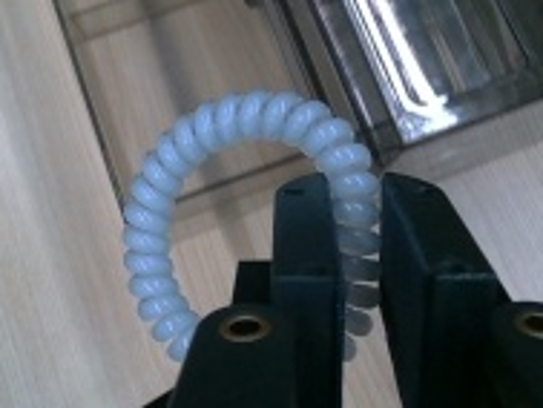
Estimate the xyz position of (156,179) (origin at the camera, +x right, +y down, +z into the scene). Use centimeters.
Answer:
(-2.0, -0.4, 11.1)

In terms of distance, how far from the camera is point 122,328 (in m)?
0.269

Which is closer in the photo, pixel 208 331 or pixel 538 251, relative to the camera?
pixel 208 331

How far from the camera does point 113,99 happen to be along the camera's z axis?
0.287m

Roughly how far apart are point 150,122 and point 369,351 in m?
0.140

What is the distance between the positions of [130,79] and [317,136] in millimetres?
205

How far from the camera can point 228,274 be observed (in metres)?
0.274

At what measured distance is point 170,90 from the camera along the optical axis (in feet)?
0.945

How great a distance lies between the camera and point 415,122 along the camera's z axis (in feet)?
0.585

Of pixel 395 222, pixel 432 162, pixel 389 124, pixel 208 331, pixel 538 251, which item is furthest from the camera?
pixel 538 251

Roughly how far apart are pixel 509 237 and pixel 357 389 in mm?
97

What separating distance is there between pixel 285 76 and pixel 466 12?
0.115 m

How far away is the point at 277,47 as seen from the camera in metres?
0.292

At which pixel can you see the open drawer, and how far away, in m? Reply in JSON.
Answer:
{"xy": [139, 10], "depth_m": 0.296}

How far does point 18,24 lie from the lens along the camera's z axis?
0.294 m

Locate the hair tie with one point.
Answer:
(188, 188)

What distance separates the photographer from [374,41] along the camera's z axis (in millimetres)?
187

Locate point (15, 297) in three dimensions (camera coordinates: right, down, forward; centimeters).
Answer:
(-10.8, 3.9, 27.0)

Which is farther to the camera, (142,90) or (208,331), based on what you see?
(142,90)
